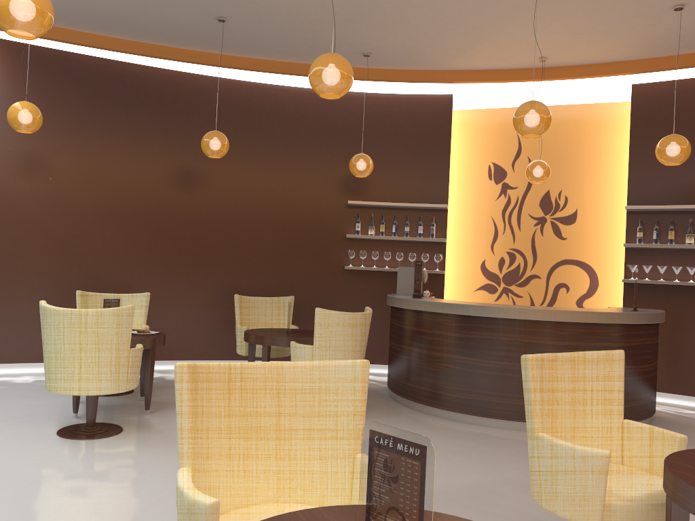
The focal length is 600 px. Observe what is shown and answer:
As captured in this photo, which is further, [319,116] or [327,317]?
[319,116]

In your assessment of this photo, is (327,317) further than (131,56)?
No

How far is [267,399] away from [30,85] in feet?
20.7

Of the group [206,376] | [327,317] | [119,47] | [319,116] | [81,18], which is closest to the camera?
[206,376]

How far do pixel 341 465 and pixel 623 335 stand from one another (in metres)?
4.06

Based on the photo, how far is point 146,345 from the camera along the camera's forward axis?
5241mm

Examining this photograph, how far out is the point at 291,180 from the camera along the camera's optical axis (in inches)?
319

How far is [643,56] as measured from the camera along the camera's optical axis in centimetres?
698

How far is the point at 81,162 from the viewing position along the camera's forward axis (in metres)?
7.23

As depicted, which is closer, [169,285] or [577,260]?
[169,285]

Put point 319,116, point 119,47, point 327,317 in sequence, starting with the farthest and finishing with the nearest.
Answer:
1. point 319,116
2. point 119,47
3. point 327,317

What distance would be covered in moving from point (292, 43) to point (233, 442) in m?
5.85

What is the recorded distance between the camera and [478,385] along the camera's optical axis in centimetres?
547

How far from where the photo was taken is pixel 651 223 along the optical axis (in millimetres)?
7201

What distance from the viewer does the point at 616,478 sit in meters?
2.75

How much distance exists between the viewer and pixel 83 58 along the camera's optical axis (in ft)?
23.7

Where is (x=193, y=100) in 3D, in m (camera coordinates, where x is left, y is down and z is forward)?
(1.98, -2.07, 7.75)

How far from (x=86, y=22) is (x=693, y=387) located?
26.4 ft

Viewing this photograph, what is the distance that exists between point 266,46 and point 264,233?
2357 mm

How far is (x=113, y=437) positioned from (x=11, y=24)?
9.73 feet

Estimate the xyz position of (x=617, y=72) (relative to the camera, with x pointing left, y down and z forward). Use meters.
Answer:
(-3.22, -2.24, 7.18)

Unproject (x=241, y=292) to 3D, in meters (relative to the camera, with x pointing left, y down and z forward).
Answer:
(1.39, 0.43, 7.95)

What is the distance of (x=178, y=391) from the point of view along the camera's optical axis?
2.02 m
